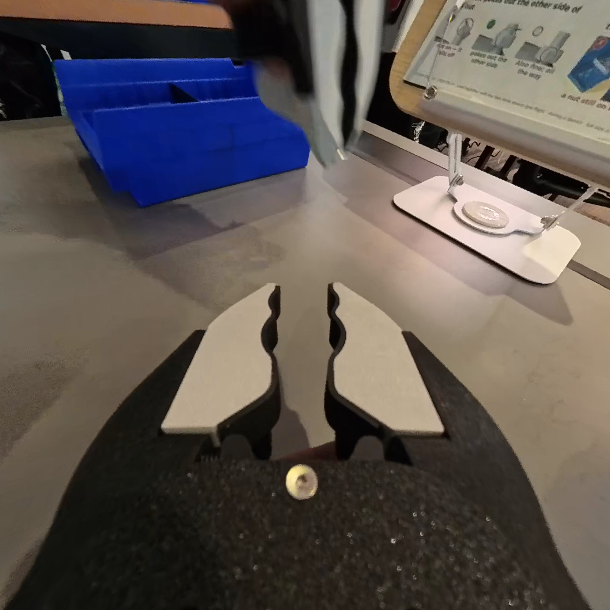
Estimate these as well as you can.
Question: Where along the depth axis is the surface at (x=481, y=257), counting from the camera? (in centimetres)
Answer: roughly 31.7 cm

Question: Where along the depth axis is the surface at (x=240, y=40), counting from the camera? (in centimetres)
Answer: roughly 14.1 cm

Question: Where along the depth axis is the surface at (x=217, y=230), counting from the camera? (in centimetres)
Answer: roughly 30.3 cm

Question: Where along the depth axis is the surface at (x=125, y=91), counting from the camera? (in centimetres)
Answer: roughly 37.6 cm

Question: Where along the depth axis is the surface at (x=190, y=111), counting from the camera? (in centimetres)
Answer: roughly 27.2 cm

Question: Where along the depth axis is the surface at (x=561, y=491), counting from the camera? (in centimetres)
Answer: roughly 16.5 cm

